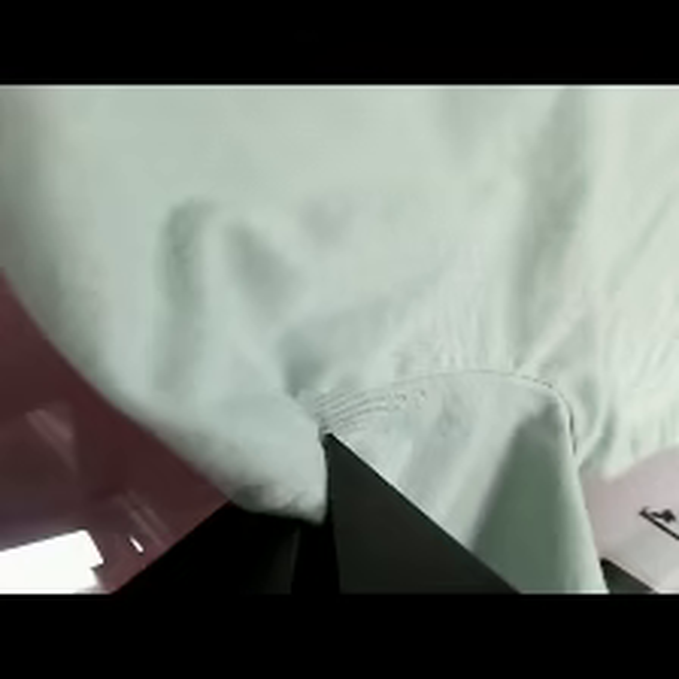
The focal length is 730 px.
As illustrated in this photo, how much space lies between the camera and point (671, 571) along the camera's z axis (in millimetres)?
536
